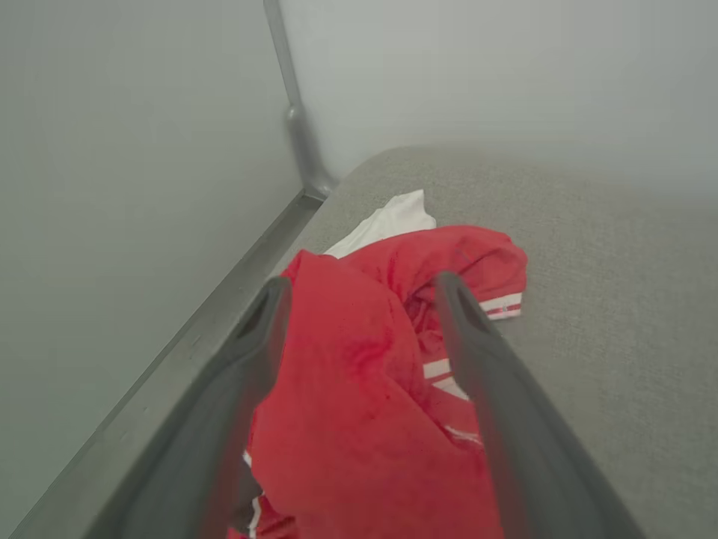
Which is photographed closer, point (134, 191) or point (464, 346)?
point (464, 346)

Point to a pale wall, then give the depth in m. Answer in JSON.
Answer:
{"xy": [54, 188], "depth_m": 0.378}

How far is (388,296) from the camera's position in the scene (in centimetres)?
21.3

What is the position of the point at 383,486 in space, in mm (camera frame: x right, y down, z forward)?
(10, 92, 157)

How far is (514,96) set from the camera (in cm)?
47.2

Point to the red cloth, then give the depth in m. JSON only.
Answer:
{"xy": [352, 390], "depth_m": 0.176}

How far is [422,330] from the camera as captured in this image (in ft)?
0.793

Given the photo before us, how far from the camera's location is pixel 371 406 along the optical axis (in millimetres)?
174

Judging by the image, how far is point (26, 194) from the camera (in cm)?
35.8

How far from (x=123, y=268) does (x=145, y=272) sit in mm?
33

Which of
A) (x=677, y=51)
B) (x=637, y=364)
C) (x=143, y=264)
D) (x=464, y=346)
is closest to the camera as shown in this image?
(x=464, y=346)

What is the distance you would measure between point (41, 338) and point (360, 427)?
43.5 cm

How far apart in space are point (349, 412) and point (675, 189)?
1.728 ft

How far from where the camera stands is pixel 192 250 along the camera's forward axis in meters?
0.566

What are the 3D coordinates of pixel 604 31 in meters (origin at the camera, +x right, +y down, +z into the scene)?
(0.267, -0.260, 0.366)

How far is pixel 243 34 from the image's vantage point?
1.661ft

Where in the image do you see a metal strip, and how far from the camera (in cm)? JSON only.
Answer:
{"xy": [298, 112], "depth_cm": 66.7}

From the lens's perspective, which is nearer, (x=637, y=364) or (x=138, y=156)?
(x=637, y=364)

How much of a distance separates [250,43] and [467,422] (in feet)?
1.856

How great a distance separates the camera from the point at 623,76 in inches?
15.26
